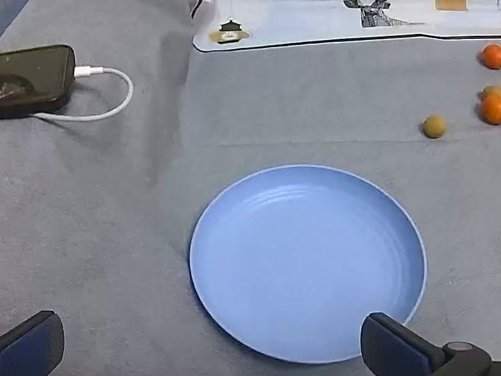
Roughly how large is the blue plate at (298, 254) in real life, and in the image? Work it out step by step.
True size ≈ 19.8 cm
Edge pixels: (189, 264), (426, 264)
Apparent size = 426 − 189 = 237 px
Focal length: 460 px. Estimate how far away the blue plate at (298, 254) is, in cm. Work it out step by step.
Distance = focal length × true size ÷ apparent size = 460 × 19.8 ÷ 237 = 38.4 cm
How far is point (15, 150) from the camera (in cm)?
29.2
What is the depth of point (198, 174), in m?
0.461
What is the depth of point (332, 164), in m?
0.476
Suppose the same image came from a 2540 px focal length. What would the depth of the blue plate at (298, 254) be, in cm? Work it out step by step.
Distance = focal length × true size ÷ apparent size = 2540 × 19.8 ÷ 237 = 212.2 cm
